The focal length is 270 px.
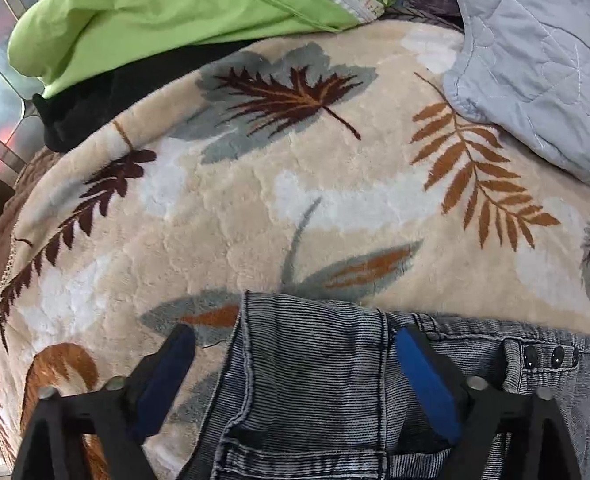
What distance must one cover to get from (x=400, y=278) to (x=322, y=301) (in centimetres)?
4.5

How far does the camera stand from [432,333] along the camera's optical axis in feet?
0.373

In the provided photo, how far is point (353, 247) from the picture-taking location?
0.149 metres

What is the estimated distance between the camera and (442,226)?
14.9cm

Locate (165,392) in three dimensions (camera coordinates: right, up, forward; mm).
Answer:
(-45, -52, 74)

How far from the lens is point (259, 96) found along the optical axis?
199 millimetres

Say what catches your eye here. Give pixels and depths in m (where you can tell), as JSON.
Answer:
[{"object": "black garment", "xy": [118, 94], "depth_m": 0.174}, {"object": "grey quilted pillow", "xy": [552, 59]}, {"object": "green duvet", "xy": [154, 15]}]

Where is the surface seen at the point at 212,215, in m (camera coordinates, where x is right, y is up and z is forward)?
(-0.052, 0.015, 0.164)

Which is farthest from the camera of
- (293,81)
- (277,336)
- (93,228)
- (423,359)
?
(293,81)

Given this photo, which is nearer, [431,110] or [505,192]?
[505,192]

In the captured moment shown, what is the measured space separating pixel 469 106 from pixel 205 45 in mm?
232

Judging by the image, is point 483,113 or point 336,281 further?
point 483,113

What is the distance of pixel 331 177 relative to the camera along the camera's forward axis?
16.7 cm

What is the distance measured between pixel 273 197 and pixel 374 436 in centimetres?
14.0

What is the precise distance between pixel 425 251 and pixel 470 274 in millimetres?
34

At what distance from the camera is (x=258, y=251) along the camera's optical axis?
0.153 meters

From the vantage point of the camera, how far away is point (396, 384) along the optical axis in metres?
0.100

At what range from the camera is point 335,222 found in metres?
0.156
